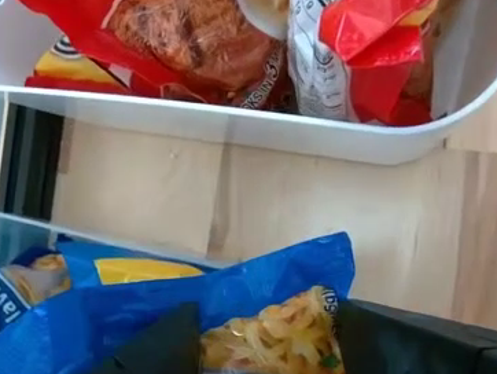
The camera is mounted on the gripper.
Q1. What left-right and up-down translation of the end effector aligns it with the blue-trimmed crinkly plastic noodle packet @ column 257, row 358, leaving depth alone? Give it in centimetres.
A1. left: 0.4 cm, then down: 0.2 cm

